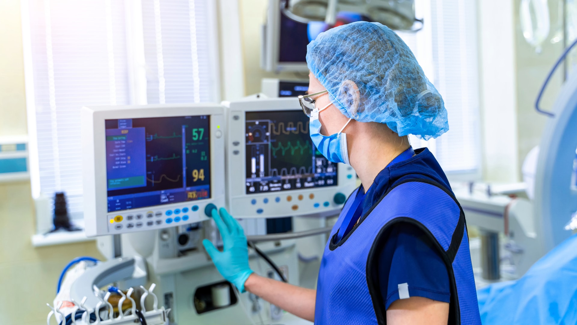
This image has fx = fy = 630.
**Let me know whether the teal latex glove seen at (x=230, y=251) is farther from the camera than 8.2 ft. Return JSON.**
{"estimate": false}

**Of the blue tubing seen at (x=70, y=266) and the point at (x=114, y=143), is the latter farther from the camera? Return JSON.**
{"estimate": false}

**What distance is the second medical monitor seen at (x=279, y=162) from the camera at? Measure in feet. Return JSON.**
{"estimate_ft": 4.6}

